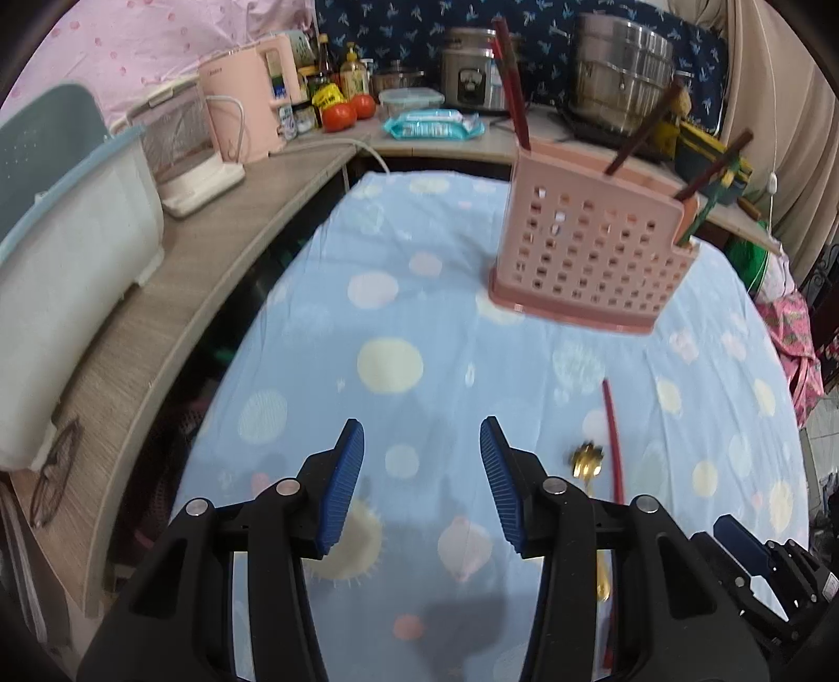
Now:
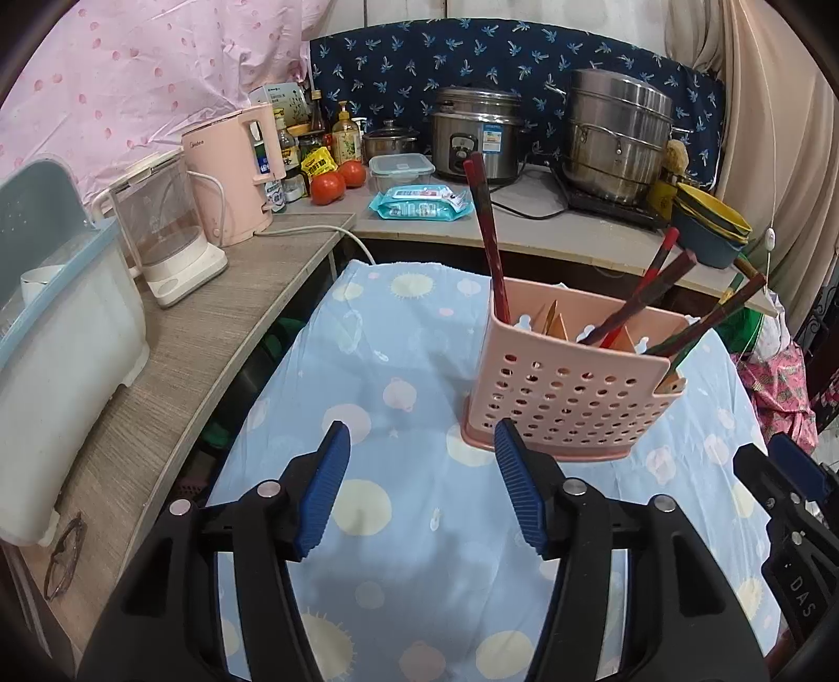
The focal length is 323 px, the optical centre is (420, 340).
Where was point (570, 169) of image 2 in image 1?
[576, 104]
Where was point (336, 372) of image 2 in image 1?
[360, 250]
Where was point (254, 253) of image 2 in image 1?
[270, 168]
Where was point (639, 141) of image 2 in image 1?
[642, 78]
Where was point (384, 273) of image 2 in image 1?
[401, 178]
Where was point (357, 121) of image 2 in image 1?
[364, 62]
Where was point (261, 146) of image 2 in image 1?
[277, 74]
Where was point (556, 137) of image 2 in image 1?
[561, 80]
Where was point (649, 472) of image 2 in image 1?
[674, 350]
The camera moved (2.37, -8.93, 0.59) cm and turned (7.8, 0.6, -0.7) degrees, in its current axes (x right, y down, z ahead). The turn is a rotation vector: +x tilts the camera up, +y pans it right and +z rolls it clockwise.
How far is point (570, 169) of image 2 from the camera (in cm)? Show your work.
Match in image 1: (576, 104)
Lens distortion: too large to triangulate
Depth by eye ≈ 66.8 cm
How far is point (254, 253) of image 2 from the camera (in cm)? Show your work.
Match in image 1: (270, 168)
Lens distortion: too large to triangulate
Depth by eye ≈ 48.1 cm
